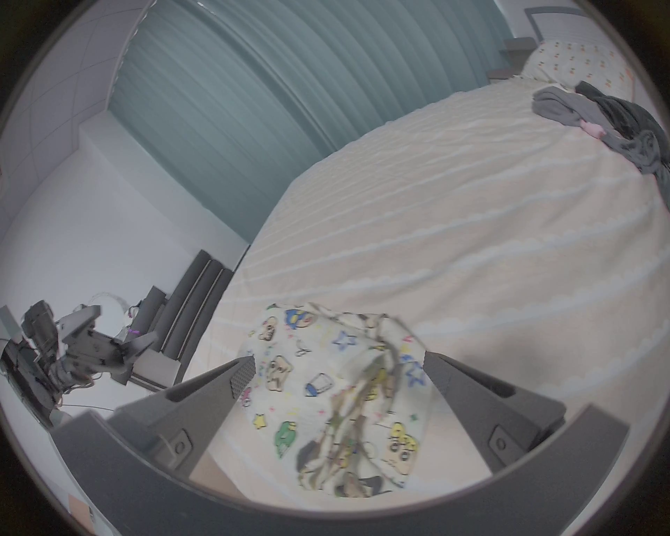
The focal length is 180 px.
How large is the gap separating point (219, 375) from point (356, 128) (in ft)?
4.97

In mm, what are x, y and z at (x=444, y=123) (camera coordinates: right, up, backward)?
(372, 493, -448)

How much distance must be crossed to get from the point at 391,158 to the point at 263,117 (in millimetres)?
1284

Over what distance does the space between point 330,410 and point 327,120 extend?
1.55 meters

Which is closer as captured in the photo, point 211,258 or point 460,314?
point 460,314

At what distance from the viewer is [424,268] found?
22.5 centimetres

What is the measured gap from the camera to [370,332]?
19.0cm

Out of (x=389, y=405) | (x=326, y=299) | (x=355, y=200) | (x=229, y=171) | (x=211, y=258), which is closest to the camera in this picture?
(x=389, y=405)

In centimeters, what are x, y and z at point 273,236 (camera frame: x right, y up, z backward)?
(-25.0, 13.3, -70.5)

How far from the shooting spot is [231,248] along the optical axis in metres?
2.10

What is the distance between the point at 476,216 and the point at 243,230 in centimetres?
246.5

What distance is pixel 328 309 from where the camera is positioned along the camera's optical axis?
285 millimetres

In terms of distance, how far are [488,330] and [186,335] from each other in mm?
2196

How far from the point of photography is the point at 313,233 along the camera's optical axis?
19.14 inches

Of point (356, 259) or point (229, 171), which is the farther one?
point (229, 171)

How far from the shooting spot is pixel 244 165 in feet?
4.85

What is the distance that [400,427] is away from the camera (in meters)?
0.12

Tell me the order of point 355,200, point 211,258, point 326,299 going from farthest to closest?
point 211,258
point 355,200
point 326,299

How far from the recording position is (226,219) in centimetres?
204.3

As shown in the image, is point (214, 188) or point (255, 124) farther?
point (214, 188)

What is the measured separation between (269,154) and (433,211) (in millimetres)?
1611

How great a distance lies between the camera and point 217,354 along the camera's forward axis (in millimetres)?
414

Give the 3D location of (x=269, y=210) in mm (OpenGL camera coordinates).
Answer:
(-731, 654, -1911)
